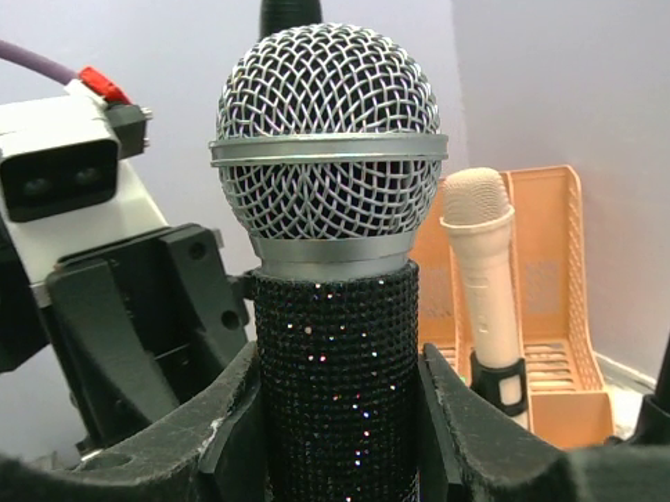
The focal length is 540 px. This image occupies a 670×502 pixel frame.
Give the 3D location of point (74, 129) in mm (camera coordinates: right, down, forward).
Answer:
(-92, -43, 202)

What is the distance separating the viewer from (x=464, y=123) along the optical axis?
2.990 feet

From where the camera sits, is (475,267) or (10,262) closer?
(10,262)

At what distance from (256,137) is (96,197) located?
142 mm

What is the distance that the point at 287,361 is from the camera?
10.9 cm

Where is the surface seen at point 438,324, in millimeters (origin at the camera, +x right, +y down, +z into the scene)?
(162, 116, 840)

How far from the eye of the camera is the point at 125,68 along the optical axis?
2.282 ft

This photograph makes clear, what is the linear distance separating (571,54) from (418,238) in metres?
0.311

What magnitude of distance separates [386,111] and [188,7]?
69.3cm

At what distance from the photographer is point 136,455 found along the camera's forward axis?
0.074 m

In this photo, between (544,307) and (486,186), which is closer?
(486,186)

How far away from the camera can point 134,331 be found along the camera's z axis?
0.221 meters

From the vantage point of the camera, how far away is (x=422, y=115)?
0.108 meters

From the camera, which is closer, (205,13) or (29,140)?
(29,140)

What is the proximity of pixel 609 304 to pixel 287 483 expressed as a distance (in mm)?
762

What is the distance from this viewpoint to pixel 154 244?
0.225 m

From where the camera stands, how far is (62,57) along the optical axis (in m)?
0.669
